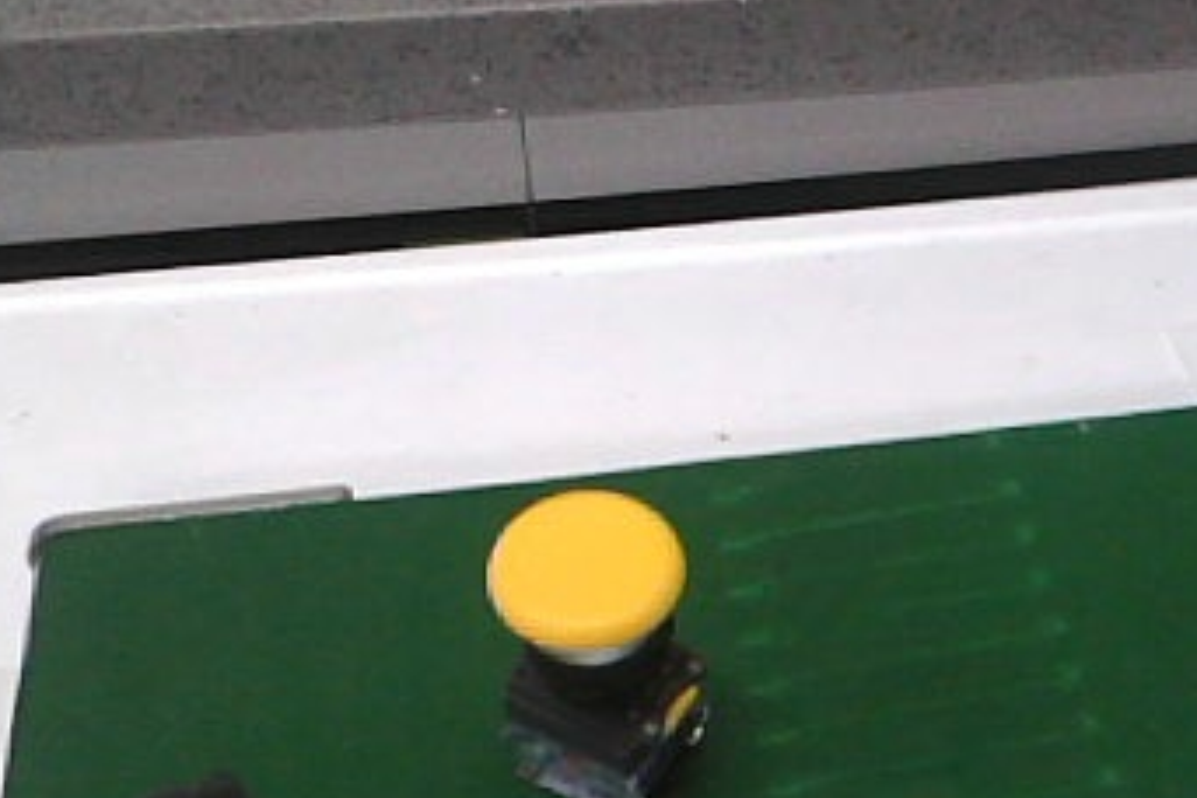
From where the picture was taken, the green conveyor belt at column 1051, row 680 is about sixteen inches away.
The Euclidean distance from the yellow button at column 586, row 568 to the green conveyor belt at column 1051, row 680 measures five inches.
